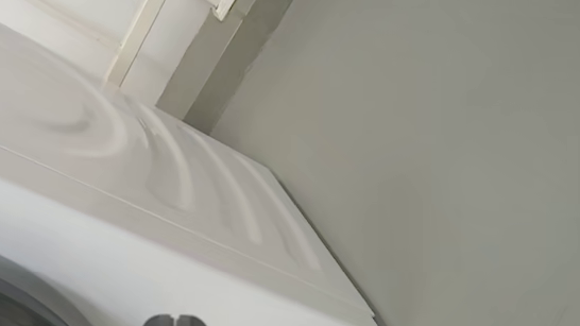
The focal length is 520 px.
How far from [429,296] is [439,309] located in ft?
0.059

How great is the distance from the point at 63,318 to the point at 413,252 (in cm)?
38.4

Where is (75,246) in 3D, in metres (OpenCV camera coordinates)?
(-0.162, 0.063, 0.374)

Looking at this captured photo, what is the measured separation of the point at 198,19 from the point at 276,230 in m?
0.720

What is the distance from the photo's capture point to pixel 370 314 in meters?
0.557

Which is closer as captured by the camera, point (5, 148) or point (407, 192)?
point (5, 148)

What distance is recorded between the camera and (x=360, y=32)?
882 mm

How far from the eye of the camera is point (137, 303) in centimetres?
41.6

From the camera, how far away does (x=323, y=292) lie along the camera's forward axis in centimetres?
53.0

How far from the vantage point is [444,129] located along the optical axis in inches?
25.58

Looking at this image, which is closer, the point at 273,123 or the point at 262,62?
the point at 273,123

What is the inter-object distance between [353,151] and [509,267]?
0.970ft

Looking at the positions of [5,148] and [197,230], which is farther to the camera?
[197,230]

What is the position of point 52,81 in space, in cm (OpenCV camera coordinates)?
(-25.8, -9.4, 55.2)

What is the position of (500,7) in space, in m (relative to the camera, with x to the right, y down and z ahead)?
(0.224, -0.165, 0.668)

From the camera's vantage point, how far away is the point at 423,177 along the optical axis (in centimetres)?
64.0

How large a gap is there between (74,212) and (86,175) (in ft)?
0.198

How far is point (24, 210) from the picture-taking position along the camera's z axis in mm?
347

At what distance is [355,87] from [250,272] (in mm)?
432

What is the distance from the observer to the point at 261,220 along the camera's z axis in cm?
59.0

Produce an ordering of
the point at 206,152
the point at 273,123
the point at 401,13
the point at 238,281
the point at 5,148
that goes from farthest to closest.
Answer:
the point at 273,123
the point at 401,13
the point at 206,152
the point at 238,281
the point at 5,148

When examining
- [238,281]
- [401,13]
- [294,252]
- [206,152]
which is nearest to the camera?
[238,281]

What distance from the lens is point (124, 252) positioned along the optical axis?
39.0 cm
